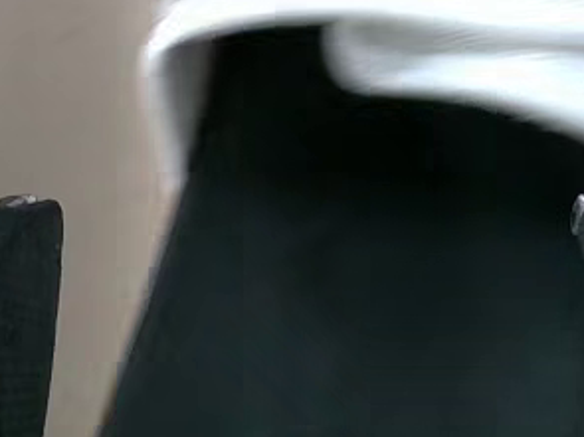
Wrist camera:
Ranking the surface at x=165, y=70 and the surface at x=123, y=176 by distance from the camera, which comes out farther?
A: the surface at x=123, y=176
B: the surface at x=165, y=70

A

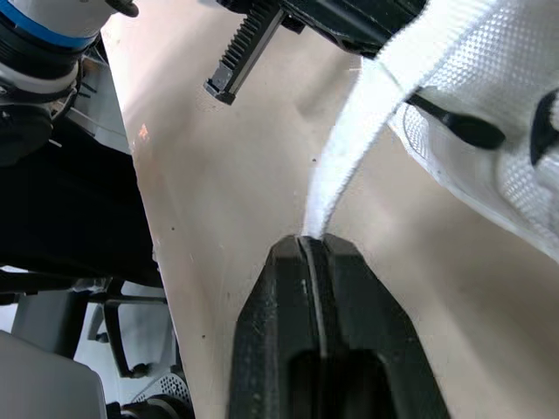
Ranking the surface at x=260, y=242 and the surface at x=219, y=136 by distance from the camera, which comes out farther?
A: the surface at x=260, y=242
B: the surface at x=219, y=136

B

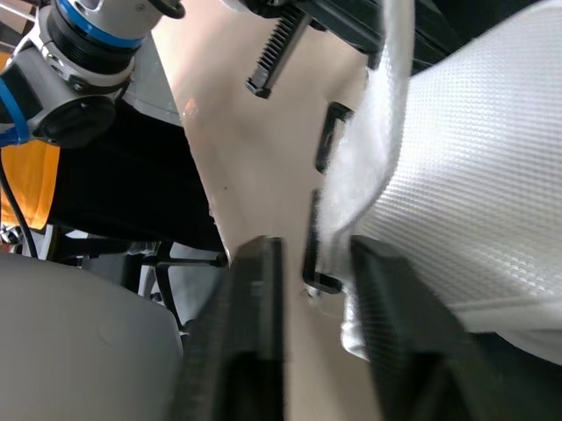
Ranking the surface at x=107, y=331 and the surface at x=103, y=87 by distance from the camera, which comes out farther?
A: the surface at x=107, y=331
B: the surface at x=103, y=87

B

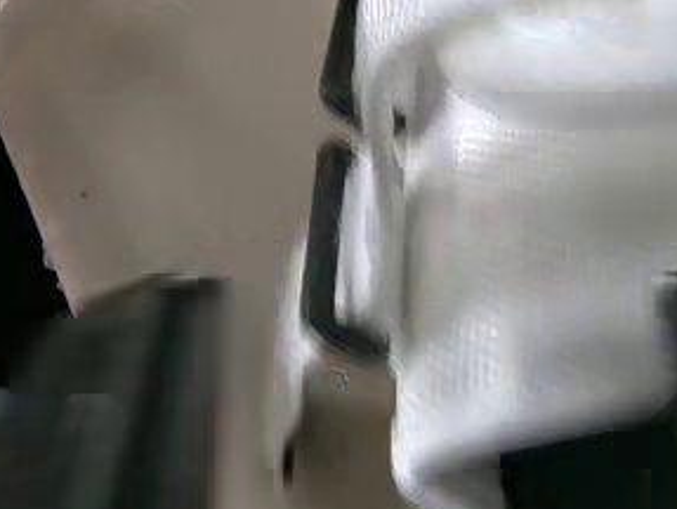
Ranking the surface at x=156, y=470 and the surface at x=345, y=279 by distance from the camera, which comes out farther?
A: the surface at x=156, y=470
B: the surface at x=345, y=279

B

